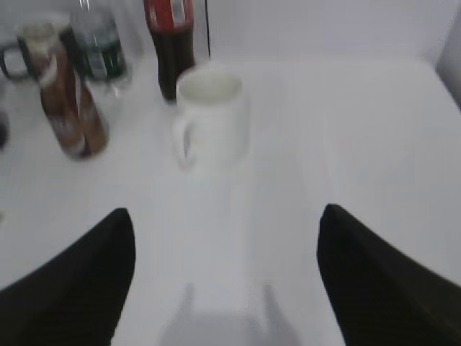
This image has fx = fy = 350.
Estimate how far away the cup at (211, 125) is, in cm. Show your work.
True size ≈ 12.8 cm
Edge pixels: (211, 63), (211, 169)
Apparent size = 169 − 63 = 106 px
Depth = focal length × true size ÷ apparent size = 350 × 12.8 ÷ 106 = 42.3 cm
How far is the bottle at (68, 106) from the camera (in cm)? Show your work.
True size ≈ 15.5 cm
Edge pixels: (31, 25), (91, 155)
Apparent size = √((91 − 31)² + (155 − 25)²) = 143 px
Depth = focal length × true size ÷ apparent size = 350 × 15.5 ÷ 143 = 37.9 cm
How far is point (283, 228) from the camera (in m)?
0.37
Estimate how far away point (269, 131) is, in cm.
47.5
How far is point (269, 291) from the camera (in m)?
0.33
